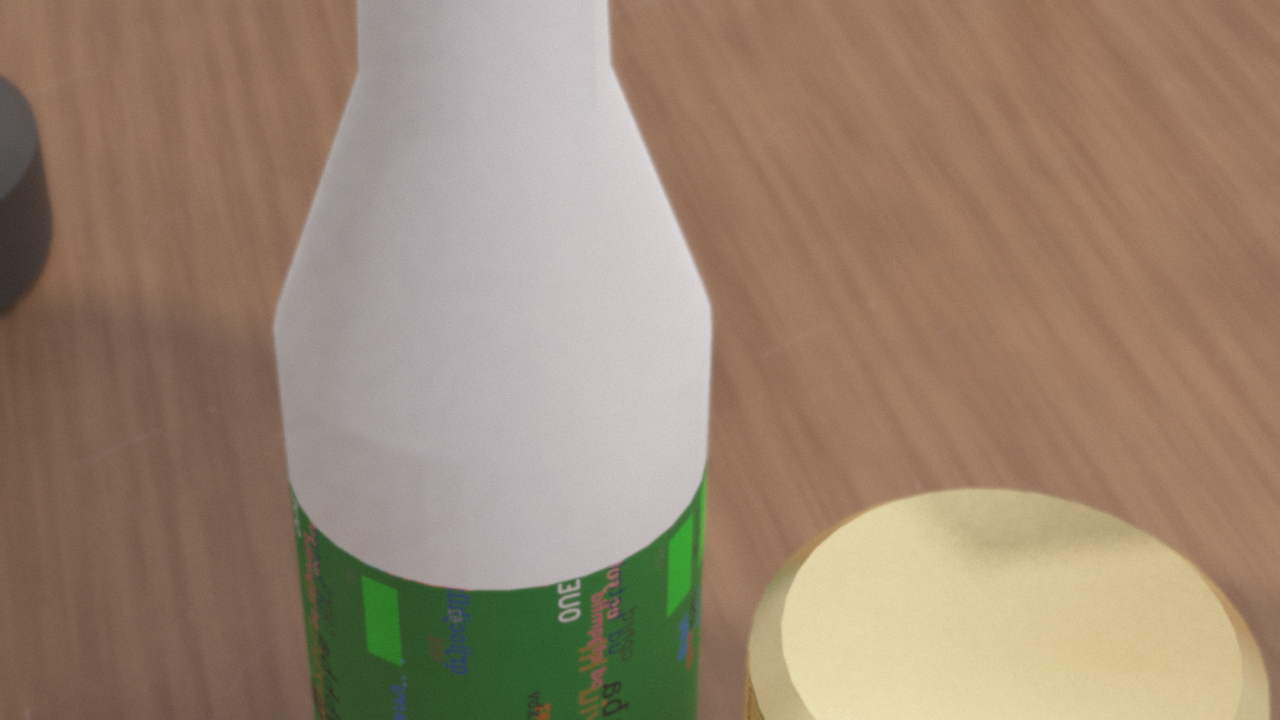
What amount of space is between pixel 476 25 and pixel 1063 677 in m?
0.108

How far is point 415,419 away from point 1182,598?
102 mm

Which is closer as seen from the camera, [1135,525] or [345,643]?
[345,643]

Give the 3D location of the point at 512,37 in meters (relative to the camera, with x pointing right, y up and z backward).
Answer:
(-0.015, 0.038, -0.281)

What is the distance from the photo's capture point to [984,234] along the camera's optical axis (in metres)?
0.580

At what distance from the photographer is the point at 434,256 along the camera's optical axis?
29.4cm

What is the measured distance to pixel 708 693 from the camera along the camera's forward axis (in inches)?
18.06

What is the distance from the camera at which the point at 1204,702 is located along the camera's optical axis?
11.49 inches

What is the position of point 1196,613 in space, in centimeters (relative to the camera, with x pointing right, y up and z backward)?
(7.2, -3.3, -30.4)

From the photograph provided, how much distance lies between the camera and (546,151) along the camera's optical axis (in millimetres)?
291

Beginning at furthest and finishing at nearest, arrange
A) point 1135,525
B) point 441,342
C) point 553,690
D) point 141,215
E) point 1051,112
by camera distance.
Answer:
point 1051,112
point 141,215
point 1135,525
point 553,690
point 441,342

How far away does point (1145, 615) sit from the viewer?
30.4 centimetres

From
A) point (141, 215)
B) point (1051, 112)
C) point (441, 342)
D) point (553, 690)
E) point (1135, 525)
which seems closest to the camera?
point (441, 342)

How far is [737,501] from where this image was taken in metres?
0.503

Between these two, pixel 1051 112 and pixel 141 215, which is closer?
pixel 141 215

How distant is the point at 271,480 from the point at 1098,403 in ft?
0.603

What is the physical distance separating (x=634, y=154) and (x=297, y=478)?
0.219 ft

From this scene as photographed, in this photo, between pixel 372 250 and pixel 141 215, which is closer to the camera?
pixel 372 250

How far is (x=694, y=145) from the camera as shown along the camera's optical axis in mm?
610

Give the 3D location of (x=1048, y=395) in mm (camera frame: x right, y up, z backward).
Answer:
(92, -8, -532)

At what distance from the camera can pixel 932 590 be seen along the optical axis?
1.006ft

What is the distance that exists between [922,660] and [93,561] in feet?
0.787

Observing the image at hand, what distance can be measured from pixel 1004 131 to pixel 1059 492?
142 mm
